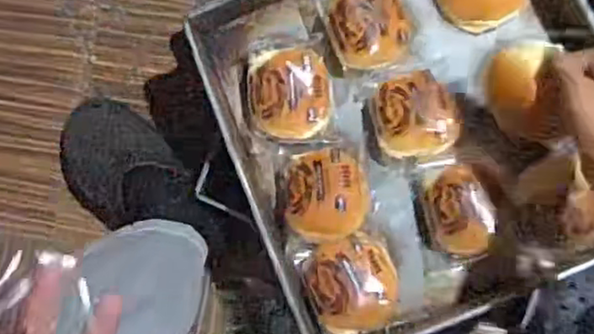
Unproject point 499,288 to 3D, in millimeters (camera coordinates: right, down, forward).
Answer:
(230, 138, 762)

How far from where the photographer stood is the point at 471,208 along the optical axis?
0.71 m

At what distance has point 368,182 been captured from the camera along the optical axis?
74.9cm

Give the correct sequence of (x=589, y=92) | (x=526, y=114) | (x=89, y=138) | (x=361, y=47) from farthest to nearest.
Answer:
(x=89, y=138), (x=361, y=47), (x=526, y=114), (x=589, y=92)

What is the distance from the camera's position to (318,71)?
741 millimetres

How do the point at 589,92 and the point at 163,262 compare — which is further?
the point at 163,262

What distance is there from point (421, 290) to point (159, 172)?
1.348 ft

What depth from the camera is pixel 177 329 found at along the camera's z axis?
634 millimetres

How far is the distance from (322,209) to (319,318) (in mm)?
116

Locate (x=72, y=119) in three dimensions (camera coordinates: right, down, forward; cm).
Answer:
(-31.8, -6.8, 94.8)

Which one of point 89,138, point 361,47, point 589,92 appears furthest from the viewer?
point 89,138

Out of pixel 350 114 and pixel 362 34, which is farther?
pixel 350 114

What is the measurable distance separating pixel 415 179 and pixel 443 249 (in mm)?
82

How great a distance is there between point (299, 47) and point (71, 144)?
1.285 feet

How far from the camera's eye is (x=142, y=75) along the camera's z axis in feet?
3.10

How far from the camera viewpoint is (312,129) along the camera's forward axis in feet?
2.49

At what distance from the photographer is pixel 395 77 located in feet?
2.43

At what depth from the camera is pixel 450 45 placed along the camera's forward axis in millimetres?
778

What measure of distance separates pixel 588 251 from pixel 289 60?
0.39 meters

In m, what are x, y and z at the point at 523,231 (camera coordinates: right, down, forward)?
(0.253, 0.072, 0.744)

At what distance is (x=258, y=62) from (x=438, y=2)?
8.97 inches

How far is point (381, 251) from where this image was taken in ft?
2.38
